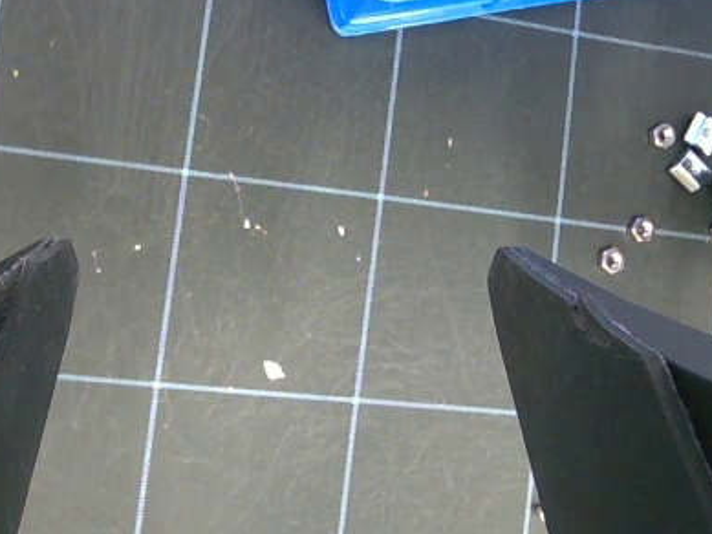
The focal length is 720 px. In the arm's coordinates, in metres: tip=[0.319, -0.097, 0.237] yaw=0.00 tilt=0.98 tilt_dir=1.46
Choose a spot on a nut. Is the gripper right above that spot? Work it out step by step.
Nut: at (612, 260)
Where the gripper would land: (212, 249)
Offset right in the picture ~ 0.226 m
Offset up in the picture ~ -0.007 m
Picture right, in the arm's axes = (cos(yaw), sin(yaw)) = (cos(0.00), sin(0.00)) = (1.000, 0.000)
Picture up, in the arm's axes = (-sin(yaw), cos(yaw)) = (0.000, 1.000)
Move = offset right * picture right + offset up * picture up = 0.226 * (1.000, 0.000) + (-0.007) * (0.000, 1.000) = (0.226, -0.007) m
Goal = tip + move = (0.319, -0.097) + (0.226, -0.007) = (0.545, -0.104) m
Length of the move = sqrt(0.226**2 + (-0.007)**2) = 0.226 m
Lined up (within 0.02 m)? 0.226 >= 0.02, so no
